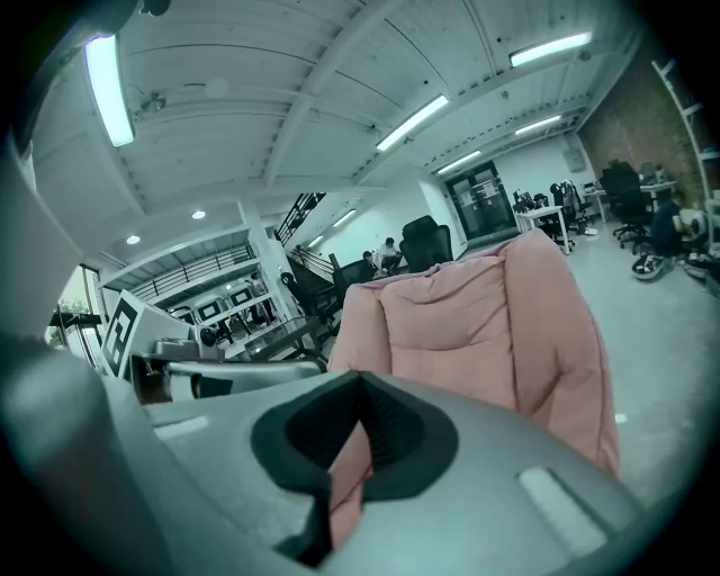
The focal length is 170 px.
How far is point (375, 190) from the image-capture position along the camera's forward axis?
4.10 m

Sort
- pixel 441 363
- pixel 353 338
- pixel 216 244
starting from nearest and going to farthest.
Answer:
pixel 441 363, pixel 353 338, pixel 216 244

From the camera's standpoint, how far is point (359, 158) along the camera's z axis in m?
2.90

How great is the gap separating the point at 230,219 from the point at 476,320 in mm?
4366

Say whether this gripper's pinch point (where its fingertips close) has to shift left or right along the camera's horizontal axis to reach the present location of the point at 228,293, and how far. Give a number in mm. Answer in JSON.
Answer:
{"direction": "left", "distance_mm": 1517}

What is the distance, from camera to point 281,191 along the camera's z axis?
8.372 feet

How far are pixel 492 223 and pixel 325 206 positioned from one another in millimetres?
4971

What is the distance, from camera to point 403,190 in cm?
385.8

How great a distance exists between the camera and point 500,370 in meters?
0.31

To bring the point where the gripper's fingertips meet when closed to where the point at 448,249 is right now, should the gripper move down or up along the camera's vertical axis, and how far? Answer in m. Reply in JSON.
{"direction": "up", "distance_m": 0.404}

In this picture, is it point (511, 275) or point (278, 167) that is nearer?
point (511, 275)

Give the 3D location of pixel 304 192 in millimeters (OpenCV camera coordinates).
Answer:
(-1100, -1813, 2942)

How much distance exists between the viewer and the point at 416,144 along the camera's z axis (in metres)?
2.91

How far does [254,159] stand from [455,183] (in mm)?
5357

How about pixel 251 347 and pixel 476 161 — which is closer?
pixel 251 347

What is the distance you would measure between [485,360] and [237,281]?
2340 mm

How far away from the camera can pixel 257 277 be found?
204.9 centimetres

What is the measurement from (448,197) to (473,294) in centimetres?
560.5

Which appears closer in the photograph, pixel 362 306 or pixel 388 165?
pixel 362 306

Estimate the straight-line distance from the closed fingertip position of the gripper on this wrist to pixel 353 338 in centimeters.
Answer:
42.0

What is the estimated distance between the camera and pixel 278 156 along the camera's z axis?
183.6 cm

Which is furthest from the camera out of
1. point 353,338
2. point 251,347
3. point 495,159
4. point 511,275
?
point 495,159

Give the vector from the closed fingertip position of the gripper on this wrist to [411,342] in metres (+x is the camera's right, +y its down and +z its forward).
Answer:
(0.157, 0.116, 0.380)

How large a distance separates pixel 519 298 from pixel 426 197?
4197 millimetres

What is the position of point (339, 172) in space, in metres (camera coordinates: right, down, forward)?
(-0.470, -2.425, 3.192)

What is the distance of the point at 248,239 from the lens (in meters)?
2.06

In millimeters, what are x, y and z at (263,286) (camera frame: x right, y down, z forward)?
(-1305, -5, 2089)
